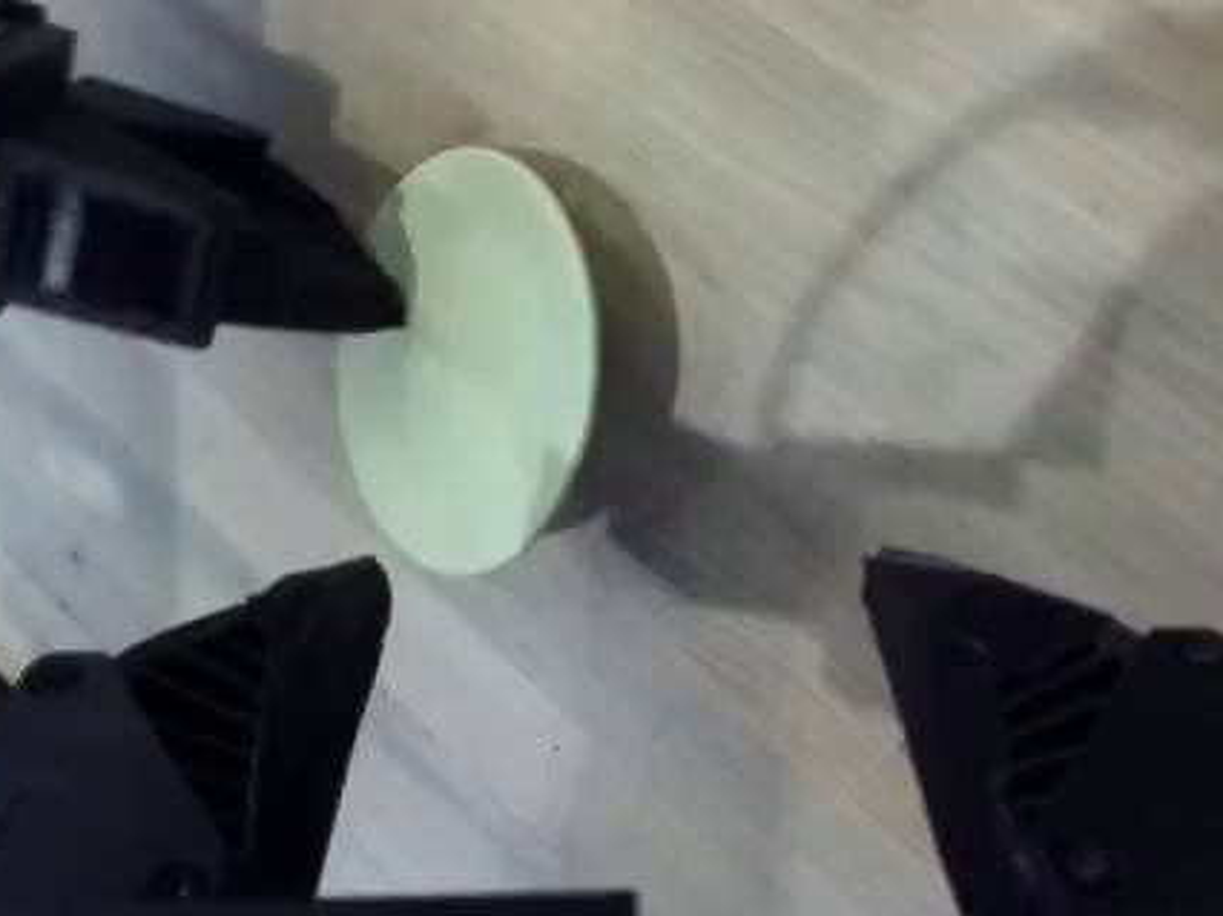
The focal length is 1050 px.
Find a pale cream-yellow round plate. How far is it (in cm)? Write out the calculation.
Position in the image: (469, 389)
Edge pixels: (467, 150), (467, 572)
Span in the image = 572 − 150 = 422 px
Physical span ≈ 11.5 cm
Depth = focal length × physical span / span in the image = 1050 × 11.5 / 422 = 28.6 cm
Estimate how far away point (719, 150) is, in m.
0.267
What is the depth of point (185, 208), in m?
0.246
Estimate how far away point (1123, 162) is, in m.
0.228
